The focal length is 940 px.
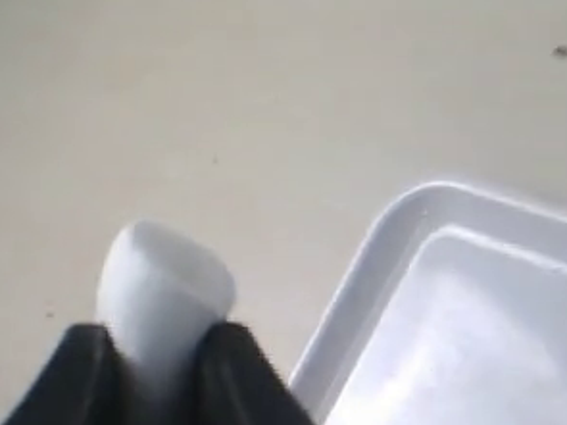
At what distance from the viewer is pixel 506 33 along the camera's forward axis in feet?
1.261

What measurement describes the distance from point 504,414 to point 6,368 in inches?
12.05

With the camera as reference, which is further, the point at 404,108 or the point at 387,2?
the point at 387,2

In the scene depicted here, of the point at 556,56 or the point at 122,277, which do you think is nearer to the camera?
the point at 122,277

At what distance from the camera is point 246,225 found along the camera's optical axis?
43.9 centimetres

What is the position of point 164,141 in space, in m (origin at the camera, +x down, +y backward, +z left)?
(-0.039, -0.516, 0.065)

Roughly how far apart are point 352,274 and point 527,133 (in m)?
0.082

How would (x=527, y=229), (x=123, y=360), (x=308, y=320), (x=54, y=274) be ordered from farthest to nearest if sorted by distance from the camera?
(x=54, y=274) → (x=308, y=320) → (x=527, y=229) → (x=123, y=360)

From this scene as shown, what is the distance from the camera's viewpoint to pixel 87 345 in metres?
0.108

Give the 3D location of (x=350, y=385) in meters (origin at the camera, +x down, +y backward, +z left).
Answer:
(0.063, -0.361, -0.024)

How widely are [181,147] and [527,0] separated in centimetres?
19.6

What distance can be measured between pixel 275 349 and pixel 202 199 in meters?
0.104

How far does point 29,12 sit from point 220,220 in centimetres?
35.7

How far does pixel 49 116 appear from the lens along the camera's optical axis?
625 millimetres

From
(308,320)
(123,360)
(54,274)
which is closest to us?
(123,360)

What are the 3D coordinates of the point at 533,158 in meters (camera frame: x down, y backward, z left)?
(-0.020, -0.351, -0.088)

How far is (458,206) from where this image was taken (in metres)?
0.356

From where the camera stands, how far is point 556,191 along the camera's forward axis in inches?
13.34

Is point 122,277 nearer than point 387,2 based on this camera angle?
Yes

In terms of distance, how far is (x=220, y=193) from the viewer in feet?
1.517

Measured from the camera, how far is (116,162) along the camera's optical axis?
54.0cm

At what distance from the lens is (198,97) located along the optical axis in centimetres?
51.1
